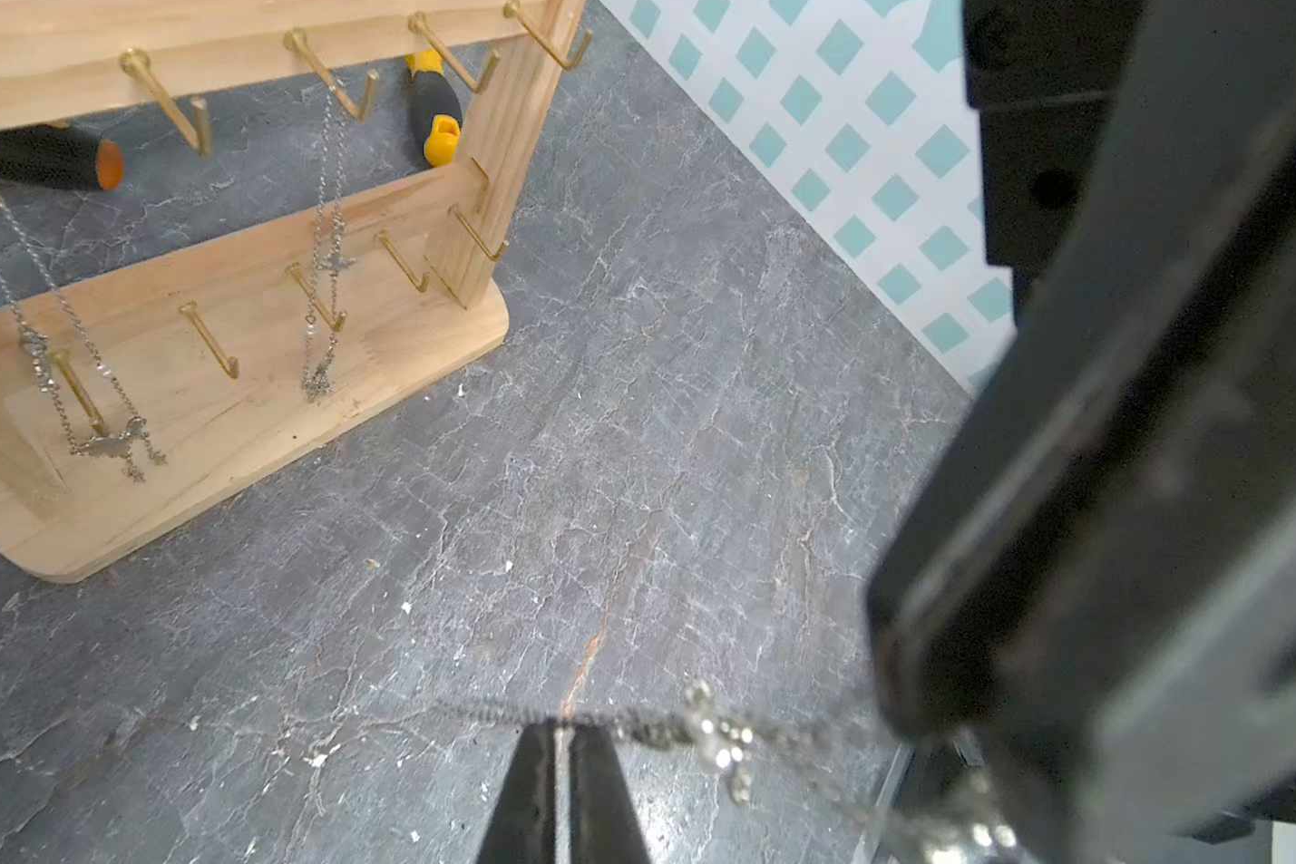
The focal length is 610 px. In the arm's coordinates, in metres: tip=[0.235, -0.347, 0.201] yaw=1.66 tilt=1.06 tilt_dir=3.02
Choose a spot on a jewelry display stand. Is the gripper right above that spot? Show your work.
Jewelry display stand: at (36, 48)
Going straight down, the gripper lands at: (400, 799)
Gap right in the image ≈ -0.117 m
Gap up in the image ≈ 0.122 m
Image right, in the arm's axes = (cos(yaw), sin(yaw)) = (cos(1.66), sin(1.66)) = (-0.089, 0.996)
Image up, in the arm's axes = (-sin(yaw), cos(yaw)) = (-0.996, -0.089)
Move = gap right × image right + gap up × image up = -0.117 × (-0.089, 0.996) + 0.122 × (-0.996, -0.089) = (-0.111, -0.127) m
Target = tip + move = (0.235, -0.347) + (-0.111, -0.127) = (0.124, -0.474) m
Distance to move = √((-0.111)² + (-0.127)²) = 0.169 m
Lined up (within 0.02 m)? 0.169 ≥ 0.02, so no
